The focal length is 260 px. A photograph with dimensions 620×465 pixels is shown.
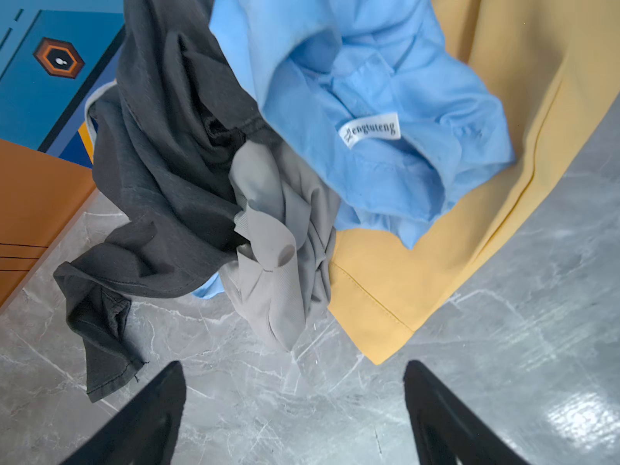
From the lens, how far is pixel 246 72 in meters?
0.144

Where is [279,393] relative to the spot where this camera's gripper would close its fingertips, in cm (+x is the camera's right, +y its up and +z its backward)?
(-2.4, -10.2, -16.7)

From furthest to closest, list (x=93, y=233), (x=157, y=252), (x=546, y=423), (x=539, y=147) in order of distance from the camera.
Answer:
(x=93, y=233), (x=157, y=252), (x=546, y=423), (x=539, y=147)

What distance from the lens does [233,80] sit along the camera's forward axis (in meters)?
0.164

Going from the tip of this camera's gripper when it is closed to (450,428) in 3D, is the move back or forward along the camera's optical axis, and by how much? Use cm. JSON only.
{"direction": "back", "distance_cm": 2.4}

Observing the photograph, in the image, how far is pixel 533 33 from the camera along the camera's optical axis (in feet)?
0.546

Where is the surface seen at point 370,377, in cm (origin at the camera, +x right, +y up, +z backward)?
(5.2, -11.8, -23.5)

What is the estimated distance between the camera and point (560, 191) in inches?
8.03

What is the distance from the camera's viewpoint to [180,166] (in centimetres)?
18.7

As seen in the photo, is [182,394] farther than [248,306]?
No

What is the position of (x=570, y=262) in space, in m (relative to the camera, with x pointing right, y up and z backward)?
(0.185, -0.020, -0.198)

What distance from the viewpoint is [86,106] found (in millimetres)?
344

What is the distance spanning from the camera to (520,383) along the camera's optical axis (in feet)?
0.657

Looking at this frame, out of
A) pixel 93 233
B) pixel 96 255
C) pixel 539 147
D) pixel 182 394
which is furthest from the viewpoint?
pixel 93 233

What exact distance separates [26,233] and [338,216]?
58.3 cm

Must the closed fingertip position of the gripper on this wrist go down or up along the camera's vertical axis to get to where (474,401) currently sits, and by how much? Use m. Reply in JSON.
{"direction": "down", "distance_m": 0.071}

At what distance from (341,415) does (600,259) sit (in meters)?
0.223

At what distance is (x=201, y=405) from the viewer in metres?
0.292

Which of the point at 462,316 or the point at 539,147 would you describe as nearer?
the point at 539,147

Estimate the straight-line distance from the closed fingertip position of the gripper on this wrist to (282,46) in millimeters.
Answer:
116

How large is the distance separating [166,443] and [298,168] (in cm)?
16.5

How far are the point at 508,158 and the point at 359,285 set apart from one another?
0.133 metres

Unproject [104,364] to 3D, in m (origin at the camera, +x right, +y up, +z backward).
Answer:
(-0.266, -0.159, -0.324)

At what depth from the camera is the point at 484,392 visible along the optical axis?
207 millimetres

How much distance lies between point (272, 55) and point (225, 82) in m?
0.082

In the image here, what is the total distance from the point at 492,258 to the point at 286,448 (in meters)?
0.243

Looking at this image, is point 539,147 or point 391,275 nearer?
point 539,147
